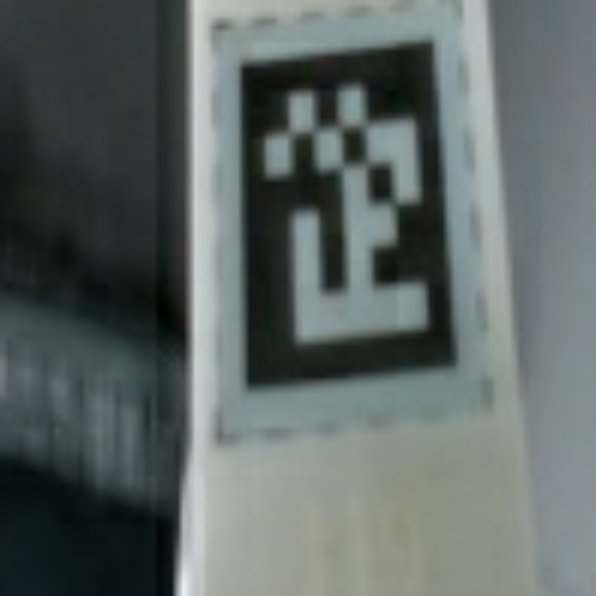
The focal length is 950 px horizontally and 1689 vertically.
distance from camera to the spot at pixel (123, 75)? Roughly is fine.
42 cm
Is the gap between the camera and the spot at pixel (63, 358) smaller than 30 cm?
No
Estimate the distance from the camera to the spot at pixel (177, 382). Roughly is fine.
54 cm
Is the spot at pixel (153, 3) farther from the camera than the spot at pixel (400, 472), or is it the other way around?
The spot at pixel (153, 3)
